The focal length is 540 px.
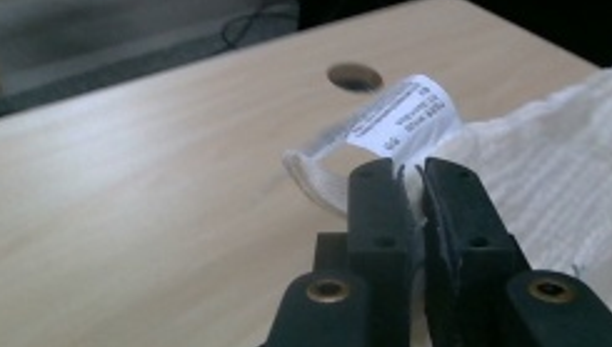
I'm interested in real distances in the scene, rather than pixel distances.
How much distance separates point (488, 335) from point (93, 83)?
156.7cm

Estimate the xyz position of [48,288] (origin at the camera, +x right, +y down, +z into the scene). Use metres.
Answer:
(-0.127, 0.057, 0.280)

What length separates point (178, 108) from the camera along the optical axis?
40.4cm

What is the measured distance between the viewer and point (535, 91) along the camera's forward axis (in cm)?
48.6

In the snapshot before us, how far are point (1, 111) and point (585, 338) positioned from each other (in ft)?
5.032

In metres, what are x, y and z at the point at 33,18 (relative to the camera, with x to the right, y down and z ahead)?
(-0.821, -0.471, 1.710)

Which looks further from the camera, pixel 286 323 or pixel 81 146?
pixel 81 146

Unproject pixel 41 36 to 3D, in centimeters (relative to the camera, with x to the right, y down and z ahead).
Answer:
(-76.9, -40.3, 164.7)

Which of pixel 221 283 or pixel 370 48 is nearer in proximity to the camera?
pixel 221 283

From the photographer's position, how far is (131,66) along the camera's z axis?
158.6 centimetres

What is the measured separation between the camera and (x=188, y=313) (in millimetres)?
276

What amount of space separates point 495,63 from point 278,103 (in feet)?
0.770

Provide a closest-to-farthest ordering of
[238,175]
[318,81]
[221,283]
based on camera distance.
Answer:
[221,283] < [238,175] < [318,81]

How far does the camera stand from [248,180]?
354 millimetres

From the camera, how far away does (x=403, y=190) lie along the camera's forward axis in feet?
0.316

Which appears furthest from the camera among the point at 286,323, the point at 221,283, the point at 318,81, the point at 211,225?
the point at 318,81

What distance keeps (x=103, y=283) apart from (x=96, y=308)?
0.049ft

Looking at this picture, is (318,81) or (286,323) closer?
(286,323)

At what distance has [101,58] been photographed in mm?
1596

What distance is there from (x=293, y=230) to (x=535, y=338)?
26.9 cm

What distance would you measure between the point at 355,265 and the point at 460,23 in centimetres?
55.5

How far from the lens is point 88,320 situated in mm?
269

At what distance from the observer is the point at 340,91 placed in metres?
0.447
